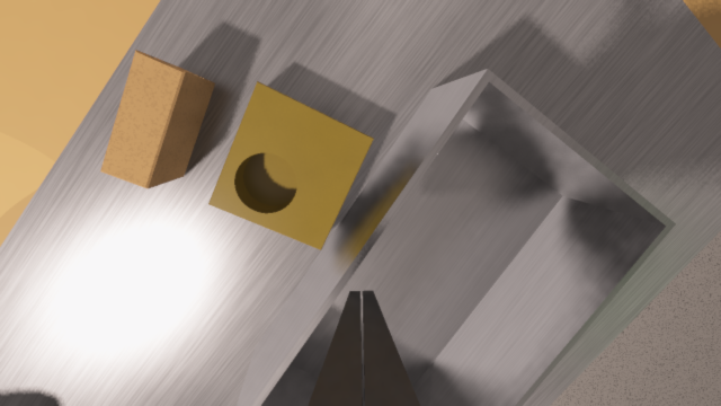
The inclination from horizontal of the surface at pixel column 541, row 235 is 89°.
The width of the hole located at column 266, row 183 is 3.0 centimeters.
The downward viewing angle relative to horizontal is 76°.
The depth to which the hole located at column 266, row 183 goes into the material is 1.8 centimeters.
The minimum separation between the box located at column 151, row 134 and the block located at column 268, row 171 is 2.2 centimeters.
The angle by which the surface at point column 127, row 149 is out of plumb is 90°.
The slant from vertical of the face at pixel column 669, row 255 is 90°.
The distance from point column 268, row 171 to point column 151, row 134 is 5.7 centimeters.
